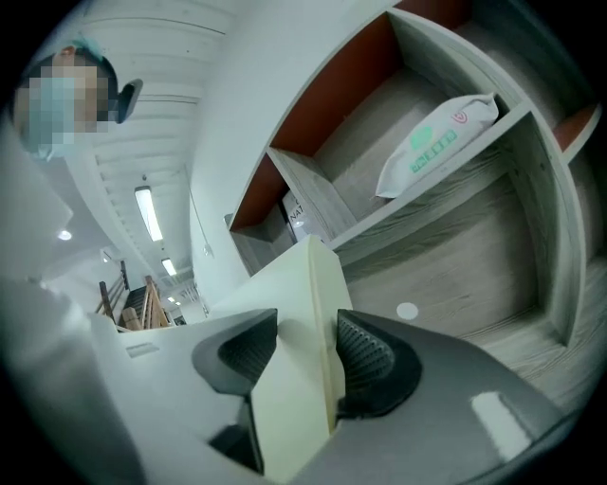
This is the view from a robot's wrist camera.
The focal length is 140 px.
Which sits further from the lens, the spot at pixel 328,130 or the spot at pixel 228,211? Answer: The spot at pixel 228,211.
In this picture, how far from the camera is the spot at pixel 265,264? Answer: 0.463 m.
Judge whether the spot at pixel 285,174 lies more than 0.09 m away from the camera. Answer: Yes.
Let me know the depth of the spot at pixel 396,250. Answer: 0.259 m.
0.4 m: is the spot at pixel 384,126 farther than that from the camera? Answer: No.
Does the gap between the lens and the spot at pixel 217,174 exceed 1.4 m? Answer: No.
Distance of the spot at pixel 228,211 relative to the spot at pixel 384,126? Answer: 0.812 m.
